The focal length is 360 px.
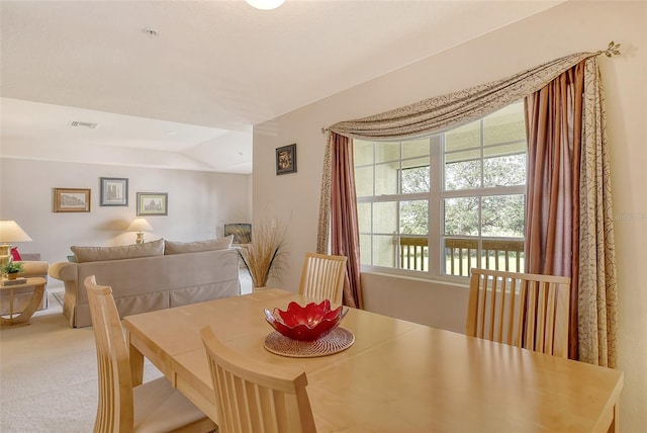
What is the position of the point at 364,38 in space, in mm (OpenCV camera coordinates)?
(267, -1157, 2352)

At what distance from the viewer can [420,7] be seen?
1.99 m

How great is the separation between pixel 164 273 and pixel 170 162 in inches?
148

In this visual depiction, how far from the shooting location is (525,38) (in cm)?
213

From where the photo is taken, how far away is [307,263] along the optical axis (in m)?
2.36

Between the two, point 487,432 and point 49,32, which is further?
point 49,32

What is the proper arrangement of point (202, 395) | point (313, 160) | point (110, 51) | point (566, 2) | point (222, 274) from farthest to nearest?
point (222, 274)
point (313, 160)
point (110, 51)
point (566, 2)
point (202, 395)

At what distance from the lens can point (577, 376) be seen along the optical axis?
1062 millimetres

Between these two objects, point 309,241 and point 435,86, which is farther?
point 309,241

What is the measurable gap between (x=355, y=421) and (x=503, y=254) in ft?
6.59

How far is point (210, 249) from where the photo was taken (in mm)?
4801

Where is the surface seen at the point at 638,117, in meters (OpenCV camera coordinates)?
(1.53, -0.48, 1.76)

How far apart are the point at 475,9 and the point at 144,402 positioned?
2.53 meters

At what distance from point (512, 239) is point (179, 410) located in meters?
2.16

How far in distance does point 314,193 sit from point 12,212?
5559 mm

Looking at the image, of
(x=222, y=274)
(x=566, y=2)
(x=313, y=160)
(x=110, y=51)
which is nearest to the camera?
(x=566, y=2)

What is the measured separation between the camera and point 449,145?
8.91ft

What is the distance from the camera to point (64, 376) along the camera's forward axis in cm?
269

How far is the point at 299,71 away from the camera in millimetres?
2863

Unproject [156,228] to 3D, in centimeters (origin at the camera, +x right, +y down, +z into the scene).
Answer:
(-344, 24, 741)

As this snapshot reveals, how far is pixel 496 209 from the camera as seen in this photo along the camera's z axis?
2475mm

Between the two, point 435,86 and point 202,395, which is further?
point 435,86

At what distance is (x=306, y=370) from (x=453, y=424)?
46 cm
